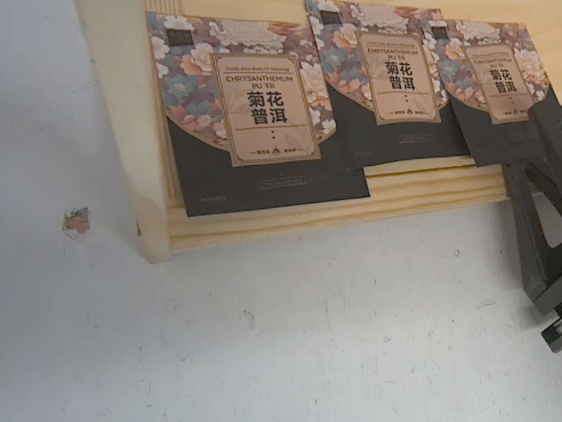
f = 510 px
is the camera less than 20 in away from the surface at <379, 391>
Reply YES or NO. YES
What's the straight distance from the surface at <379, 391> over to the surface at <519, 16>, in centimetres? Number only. 24.0
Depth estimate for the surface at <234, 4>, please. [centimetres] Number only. 27.7
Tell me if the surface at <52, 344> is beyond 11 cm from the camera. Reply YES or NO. YES
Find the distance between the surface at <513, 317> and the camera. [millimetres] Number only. 272
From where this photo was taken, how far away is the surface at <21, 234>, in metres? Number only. 0.250
